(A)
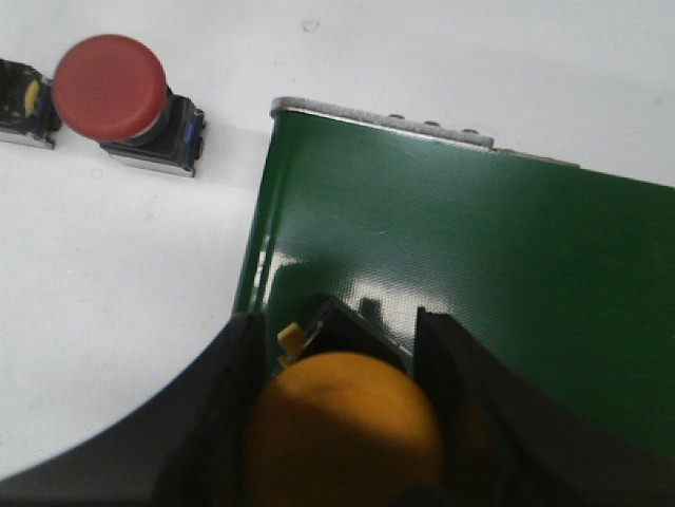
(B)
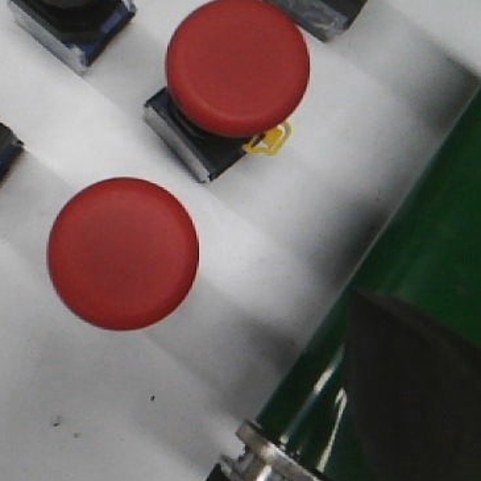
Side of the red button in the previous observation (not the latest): left.
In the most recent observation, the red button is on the left.
